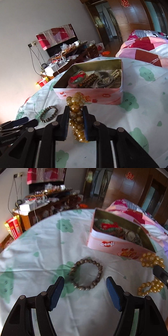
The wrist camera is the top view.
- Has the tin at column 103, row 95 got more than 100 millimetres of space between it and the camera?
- Yes.
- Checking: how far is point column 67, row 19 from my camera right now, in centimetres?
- Depth: 162.2 centimetres.
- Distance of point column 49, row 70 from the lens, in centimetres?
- Looks like 114.1 centimetres.
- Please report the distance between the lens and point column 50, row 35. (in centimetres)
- The depth is 123.7 centimetres.
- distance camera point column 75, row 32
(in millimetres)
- Point column 75, row 32 sits about 1873 millimetres away.
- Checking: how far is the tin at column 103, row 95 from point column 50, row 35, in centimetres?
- That's roughly 159.4 centimetres.
